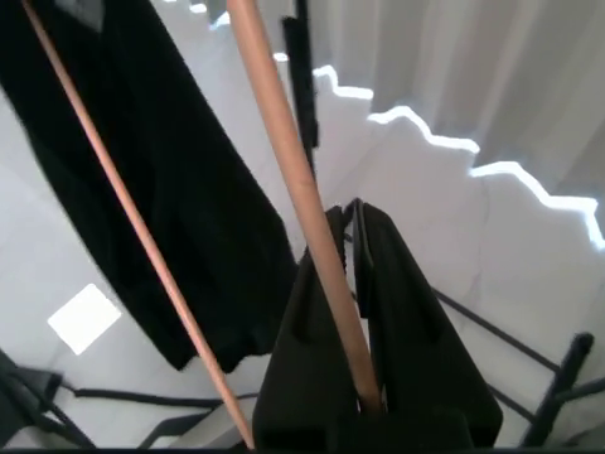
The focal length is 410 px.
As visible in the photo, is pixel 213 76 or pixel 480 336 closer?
pixel 480 336

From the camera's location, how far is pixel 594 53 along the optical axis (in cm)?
93.7

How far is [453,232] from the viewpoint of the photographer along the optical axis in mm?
1233

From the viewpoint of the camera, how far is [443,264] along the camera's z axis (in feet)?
3.898

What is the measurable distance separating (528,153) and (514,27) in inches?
15.71

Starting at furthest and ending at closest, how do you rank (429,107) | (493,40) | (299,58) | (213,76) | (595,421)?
(213,76) → (429,107) → (493,40) → (595,421) → (299,58)

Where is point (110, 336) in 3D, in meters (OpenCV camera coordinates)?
(-0.537, 0.305, 1.155)

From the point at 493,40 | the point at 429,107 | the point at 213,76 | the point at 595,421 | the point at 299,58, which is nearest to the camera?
the point at 299,58

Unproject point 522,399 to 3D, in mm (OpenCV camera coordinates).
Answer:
(545, 427, 990)

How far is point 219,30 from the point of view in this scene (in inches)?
71.16

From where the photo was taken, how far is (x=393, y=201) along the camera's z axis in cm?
130.5

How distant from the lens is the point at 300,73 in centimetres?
67.8

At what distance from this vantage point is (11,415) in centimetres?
35.5

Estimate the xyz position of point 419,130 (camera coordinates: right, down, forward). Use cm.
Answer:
(41.0, -33.9, 143.2)

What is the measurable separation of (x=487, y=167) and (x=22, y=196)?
5.169ft

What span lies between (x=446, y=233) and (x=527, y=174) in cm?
34.5

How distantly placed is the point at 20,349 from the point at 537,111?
1.597m

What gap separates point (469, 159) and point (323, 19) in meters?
0.716

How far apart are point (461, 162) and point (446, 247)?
326 mm

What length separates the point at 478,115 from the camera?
1289 millimetres

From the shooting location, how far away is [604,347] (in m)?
1.025

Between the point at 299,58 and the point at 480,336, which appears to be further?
the point at 480,336
